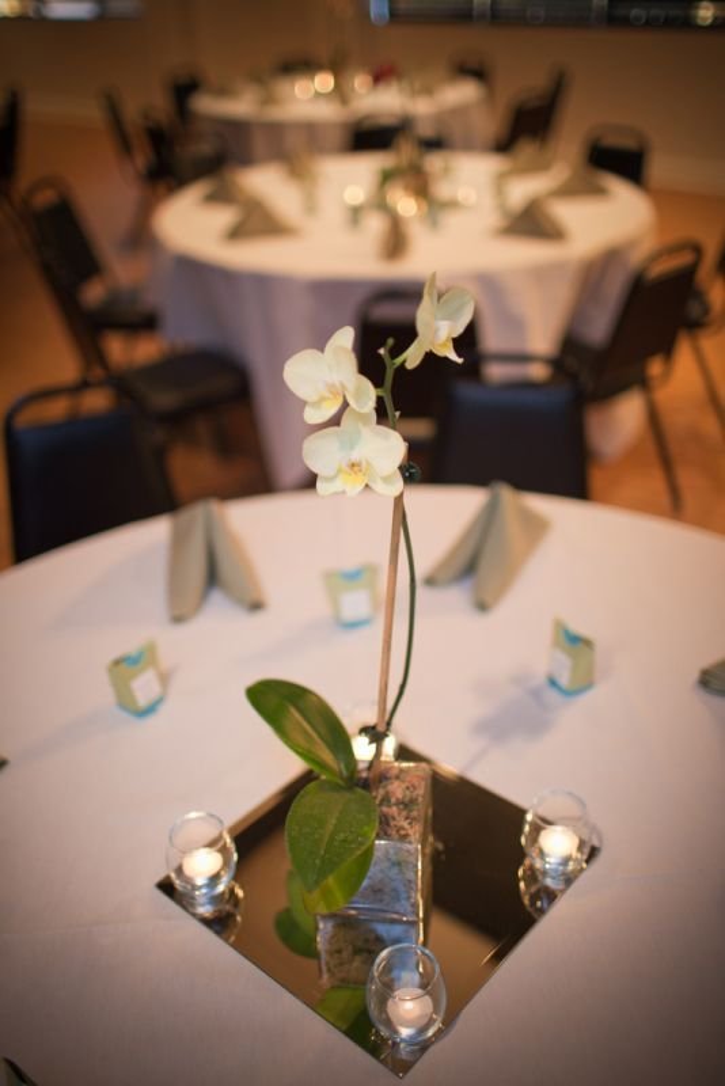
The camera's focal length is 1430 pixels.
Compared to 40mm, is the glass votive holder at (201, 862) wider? yes
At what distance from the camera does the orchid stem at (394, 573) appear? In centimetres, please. 106.2
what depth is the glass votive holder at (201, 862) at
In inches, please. 45.5
